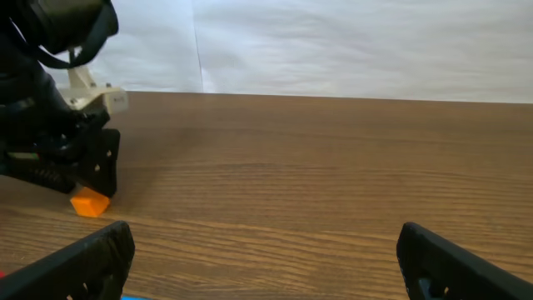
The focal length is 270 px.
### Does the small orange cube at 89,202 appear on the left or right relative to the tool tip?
left

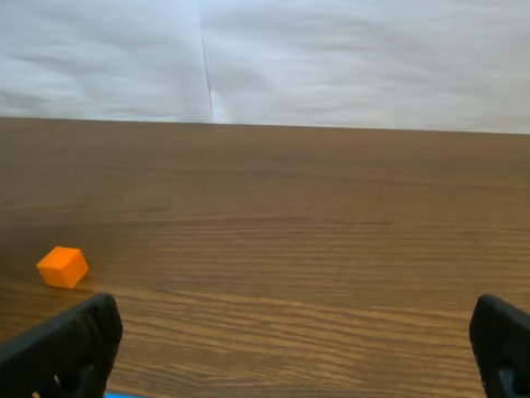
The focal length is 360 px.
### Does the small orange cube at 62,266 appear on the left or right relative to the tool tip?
left

